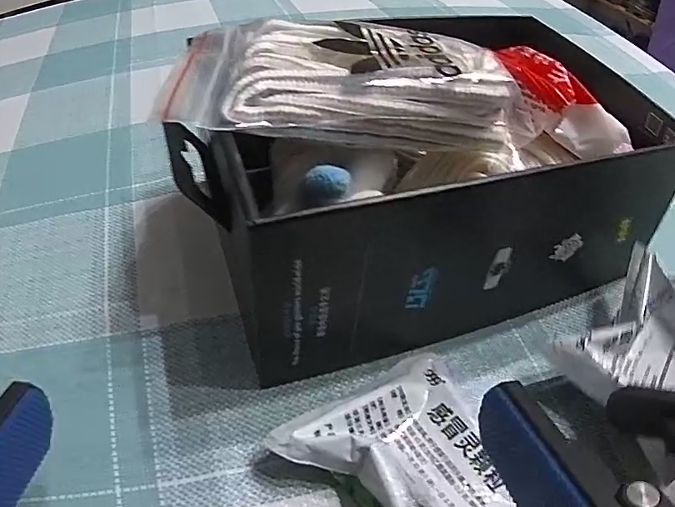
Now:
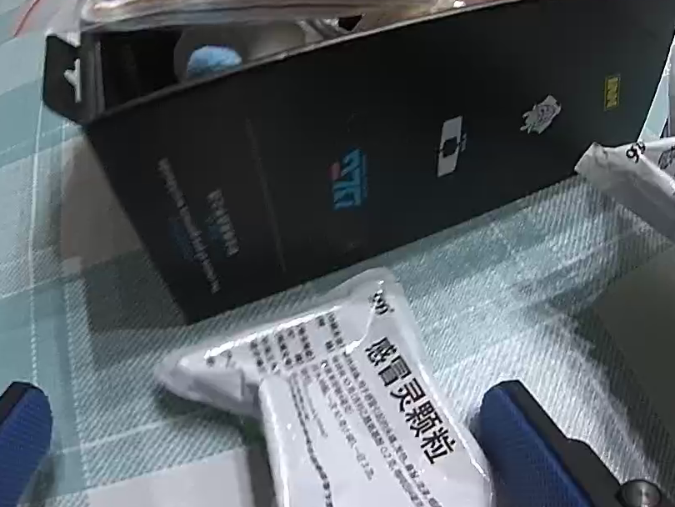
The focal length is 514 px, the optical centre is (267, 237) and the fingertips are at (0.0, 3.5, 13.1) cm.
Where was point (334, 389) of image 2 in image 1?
[408, 446]
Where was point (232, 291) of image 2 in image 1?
[308, 364]
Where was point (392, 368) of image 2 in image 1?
[451, 426]
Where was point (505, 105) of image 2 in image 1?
[543, 239]
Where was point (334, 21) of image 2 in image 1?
[422, 152]
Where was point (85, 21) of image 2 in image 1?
[226, 119]
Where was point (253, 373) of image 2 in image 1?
[357, 438]
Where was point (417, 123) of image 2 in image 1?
[479, 250]
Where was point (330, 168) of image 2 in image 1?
[411, 279]
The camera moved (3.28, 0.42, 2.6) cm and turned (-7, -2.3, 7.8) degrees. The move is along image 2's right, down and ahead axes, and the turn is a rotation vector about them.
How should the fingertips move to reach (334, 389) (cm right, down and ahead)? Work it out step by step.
In image 1: (408, 446)
Lens distortion: too large to triangulate
Depth by eye ≈ 11.8 cm
Right of the camera = (x - centre x) * depth / focal length = (334 - 267) * 11.8 / 514 = 1.5 cm
Down from the camera = (y - centre y) * depth / focal length = (389 - 237) * 11.8 / 514 = 3.5 cm
From the fingertips = (right, down, depth) - fingertips = (1.5, 3.5, 11.8) - (0.0, 3.5, 13.1) = (1.5, 0.0, -1.3) cm
Between the fingers? yes
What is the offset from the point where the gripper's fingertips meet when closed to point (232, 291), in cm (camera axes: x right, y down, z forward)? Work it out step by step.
In image 1: (308, 364)
Lens distortion: small
Without the rotation = (308, 364) rotated by (7, 2.3, -7.8) degrees = (340, 292)
Shift in x = 340 - 232 = 108 px
Pixels from centre = 340 - 267 = 73 px
Depth = (focal length * move right - pixels from centre * move ahead) / shift = (514 * 3.28 - 73 * 2.6) / 108 = (1685.92 - 189.8) / 108 = 1496.12 / 108 = 13.9 cm
Right of the camera = (x - centre x) * depth / focal length = (232 - 267) * 13.9 / 514 = -0.9 cm
Down from the camera = (y - centre y) * depth / focal length = (291 - 237) * 13.9 / 514 = 1.5 cm
From the fingertips = (right, down, depth) - fingertips = (-0.9, 1.5, 13.9) - (0.0, 3.5, 13.1) = (-0.9, -2.0, 0.8) cm
Between the fingers? maybe
